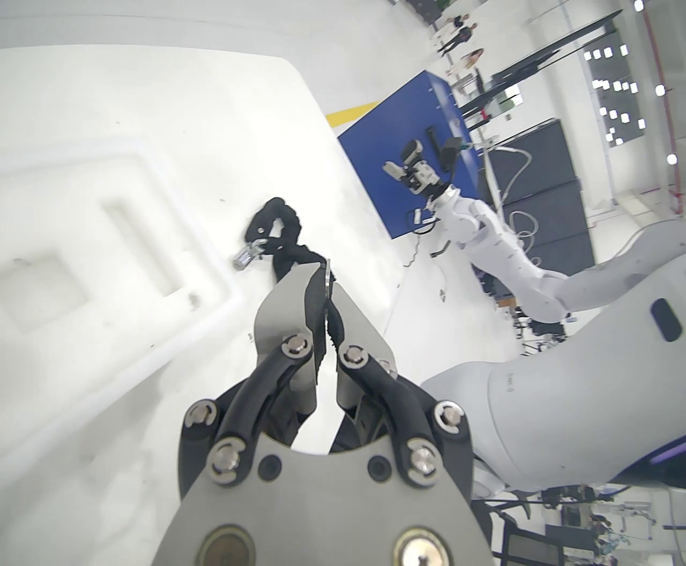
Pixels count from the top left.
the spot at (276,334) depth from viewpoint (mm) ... 102
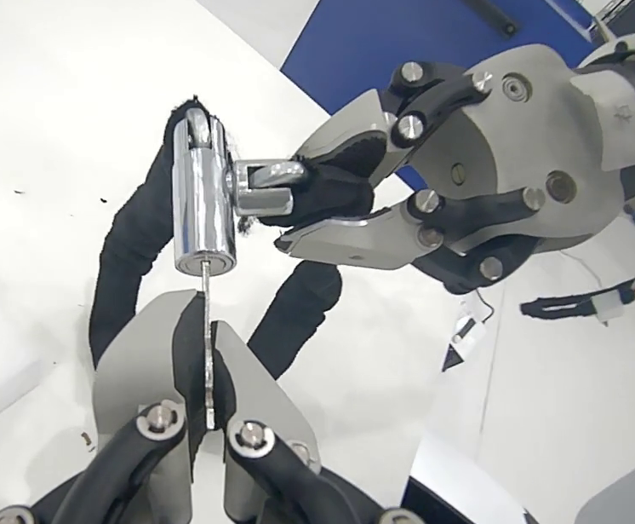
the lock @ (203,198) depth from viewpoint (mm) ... 119
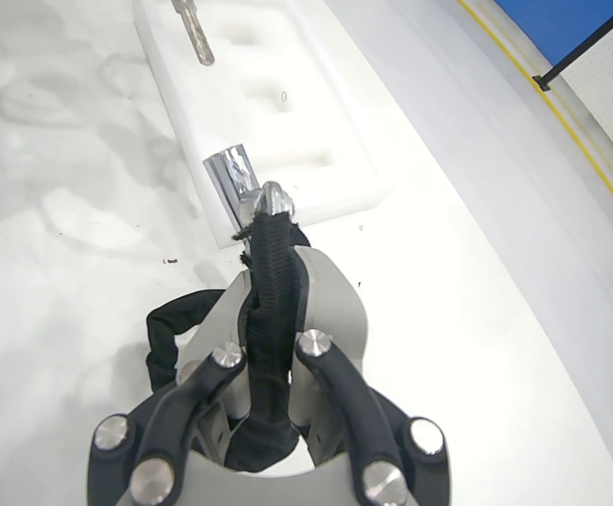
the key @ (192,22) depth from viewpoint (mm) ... 145
